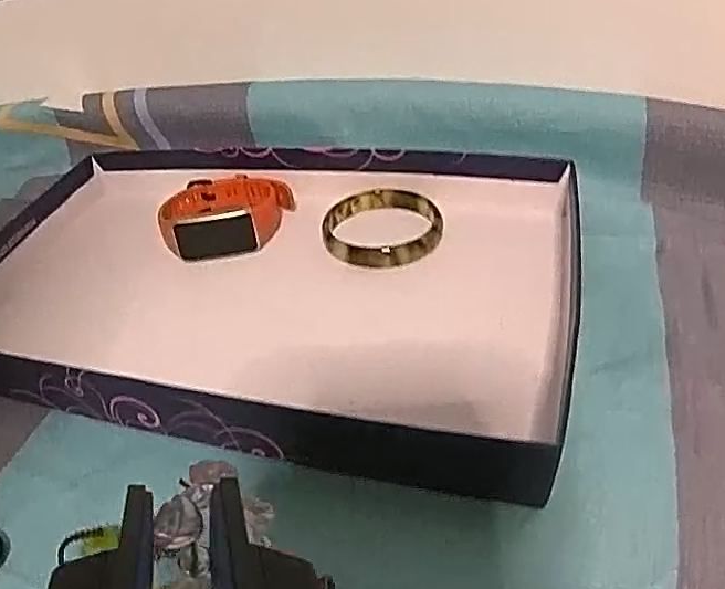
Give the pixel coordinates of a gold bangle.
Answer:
(380, 234)

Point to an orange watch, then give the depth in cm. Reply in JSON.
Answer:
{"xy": [222, 225], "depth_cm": 33.3}

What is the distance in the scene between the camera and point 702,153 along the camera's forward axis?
14.21 inches

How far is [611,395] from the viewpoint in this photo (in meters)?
0.253

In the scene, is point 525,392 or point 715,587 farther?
point 525,392

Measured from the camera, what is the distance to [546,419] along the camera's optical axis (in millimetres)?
242

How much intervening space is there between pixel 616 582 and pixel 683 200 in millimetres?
257

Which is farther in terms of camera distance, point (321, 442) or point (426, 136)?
point (426, 136)

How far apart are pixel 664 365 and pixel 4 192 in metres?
0.442

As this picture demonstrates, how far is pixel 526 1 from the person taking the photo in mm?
364

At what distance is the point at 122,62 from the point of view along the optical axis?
1.505 ft

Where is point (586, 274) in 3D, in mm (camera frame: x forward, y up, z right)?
(310, 10, 107)

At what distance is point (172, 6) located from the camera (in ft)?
1.387

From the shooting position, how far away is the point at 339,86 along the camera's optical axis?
419mm

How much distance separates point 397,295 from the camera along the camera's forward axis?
1.005 ft

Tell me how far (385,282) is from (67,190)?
0.212 m

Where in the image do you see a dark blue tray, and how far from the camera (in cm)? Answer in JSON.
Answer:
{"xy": [249, 420], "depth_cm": 22.9}

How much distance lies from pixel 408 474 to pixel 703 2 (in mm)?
312

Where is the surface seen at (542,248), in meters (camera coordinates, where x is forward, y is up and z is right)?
(0.328, 0.023, 0.090)

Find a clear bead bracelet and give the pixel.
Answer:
(189, 530)

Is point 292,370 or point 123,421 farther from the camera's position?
point 292,370
